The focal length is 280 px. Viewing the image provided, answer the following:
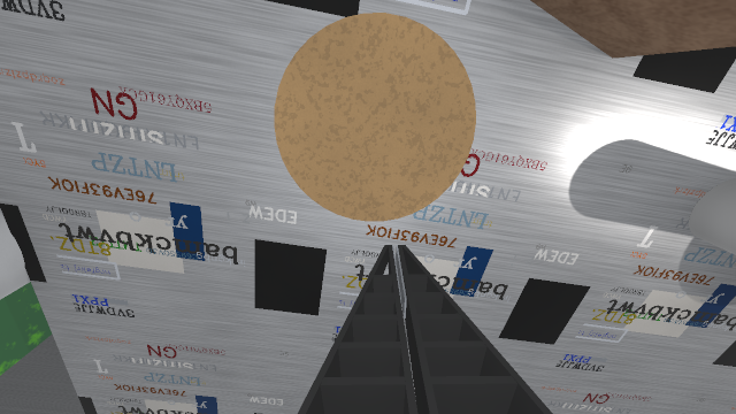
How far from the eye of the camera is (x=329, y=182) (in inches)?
5.58

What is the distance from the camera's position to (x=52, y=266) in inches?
6.56

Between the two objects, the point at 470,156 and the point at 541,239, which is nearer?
the point at 470,156

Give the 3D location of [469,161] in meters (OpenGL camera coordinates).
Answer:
(0.052, 0.023, -0.142)

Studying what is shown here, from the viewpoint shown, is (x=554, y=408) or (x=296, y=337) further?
(x=554, y=408)

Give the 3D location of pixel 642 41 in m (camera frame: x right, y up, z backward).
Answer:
(0.101, 0.061, -0.102)

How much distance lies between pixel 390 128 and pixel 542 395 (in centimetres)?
24.6

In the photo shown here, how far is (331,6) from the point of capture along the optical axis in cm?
11.4

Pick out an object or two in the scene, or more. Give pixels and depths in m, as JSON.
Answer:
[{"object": "coaster", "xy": [375, 116], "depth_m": 0.129}]

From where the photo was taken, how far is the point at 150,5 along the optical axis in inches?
4.47

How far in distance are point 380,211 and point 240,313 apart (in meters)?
0.119

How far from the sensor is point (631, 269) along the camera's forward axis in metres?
0.171

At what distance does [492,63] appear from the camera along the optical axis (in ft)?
0.405

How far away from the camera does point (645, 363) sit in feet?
0.678

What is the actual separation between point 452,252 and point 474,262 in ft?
0.053

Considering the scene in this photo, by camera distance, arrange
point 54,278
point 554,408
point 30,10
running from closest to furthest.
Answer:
point 30,10
point 54,278
point 554,408

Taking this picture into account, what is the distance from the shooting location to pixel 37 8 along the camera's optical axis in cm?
11.4

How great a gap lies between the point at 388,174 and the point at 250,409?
23.0 centimetres
